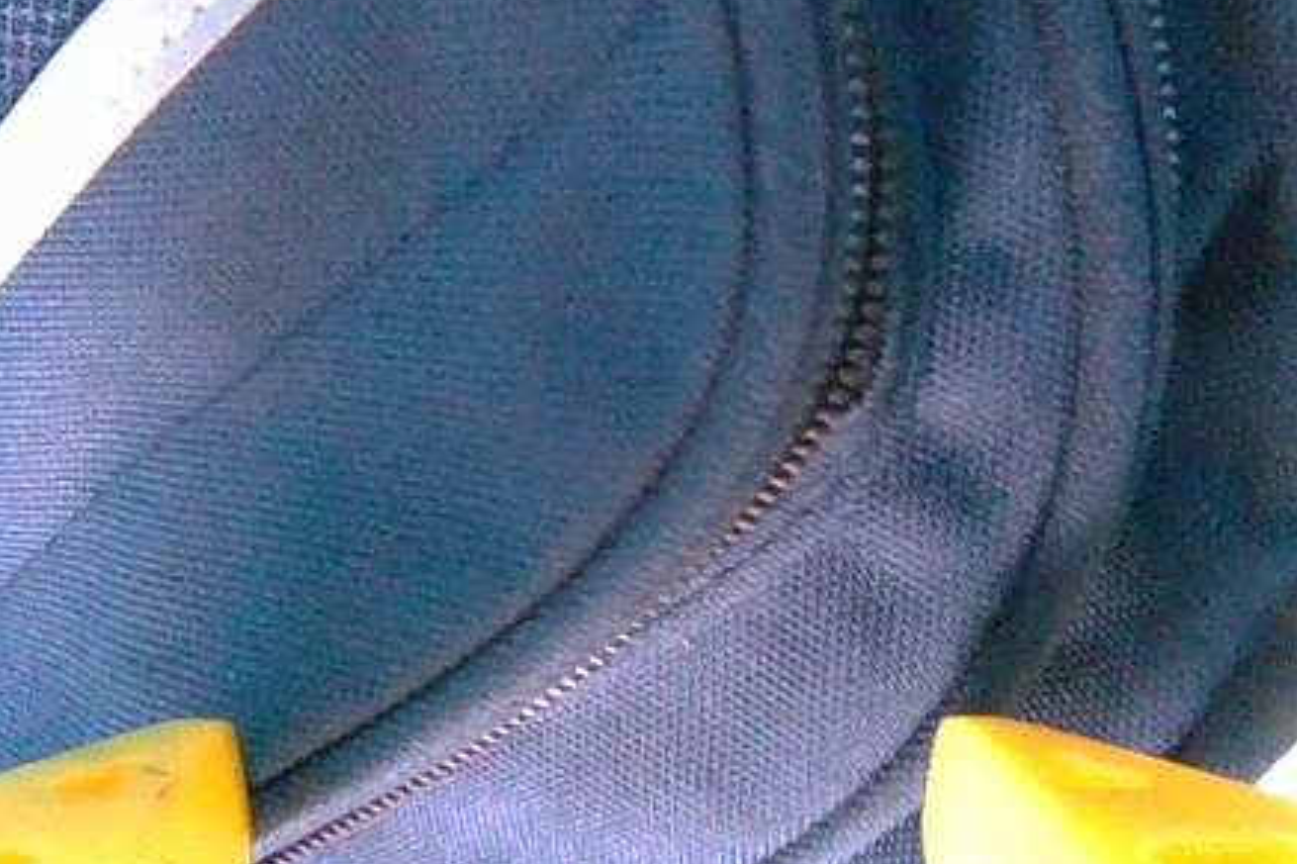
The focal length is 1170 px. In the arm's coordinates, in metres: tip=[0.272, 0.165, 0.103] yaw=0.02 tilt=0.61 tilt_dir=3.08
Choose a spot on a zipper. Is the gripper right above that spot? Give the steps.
Zipper: pixel (871, 191)
Where the gripper would land: (609, 750)
Offset right in the image: about 0.013 m
Offset up in the image: about 0.047 m
Image right, in the arm's axes = (cos(yaw), sin(yaw)) = (cos(0.02), sin(0.02)) = (1.000, 0.020)
Image up, in the arm's axes = (-sin(yaw), cos(yaw)) = (-0.020, 1.000)
Move = offset right * image right + offset up * image up = 0.013 * (1.000, 0.020) + 0.047 * (-0.020, 1.000) = (0.012, 0.047) m
Target = tip + move = (0.272, 0.165) + (0.012, 0.047) = (0.284, 0.212) m
Distance to move = sqrt(0.012^2 + 0.047^2) = 0.049 m
Lined up (within 0.02 m)? 0.049 >= 0.02, so no
